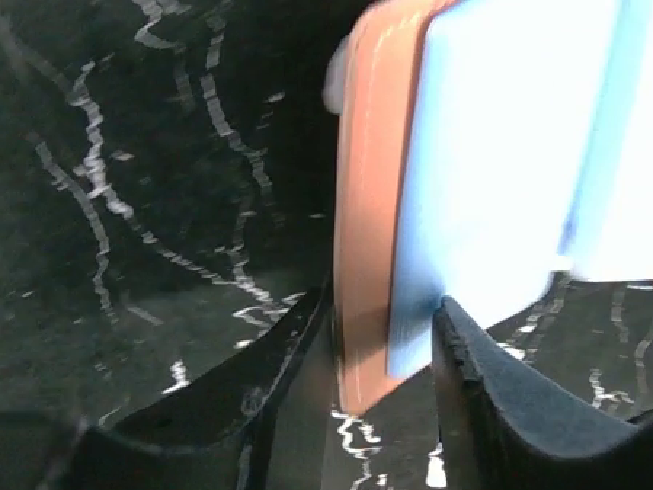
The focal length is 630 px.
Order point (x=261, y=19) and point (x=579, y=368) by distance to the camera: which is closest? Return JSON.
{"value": "point (x=261, y=19)"}
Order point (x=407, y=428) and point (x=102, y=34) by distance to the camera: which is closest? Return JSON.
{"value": "point (x=102, y=34)"}
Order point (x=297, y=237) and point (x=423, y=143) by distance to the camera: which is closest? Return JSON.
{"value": "point (x=423, y=143)"}
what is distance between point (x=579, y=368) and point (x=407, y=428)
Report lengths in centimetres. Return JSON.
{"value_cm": 7.2}
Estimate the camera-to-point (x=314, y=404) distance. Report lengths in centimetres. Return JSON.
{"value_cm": 12.6}
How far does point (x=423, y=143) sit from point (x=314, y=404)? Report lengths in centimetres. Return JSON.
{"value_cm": 5.5}
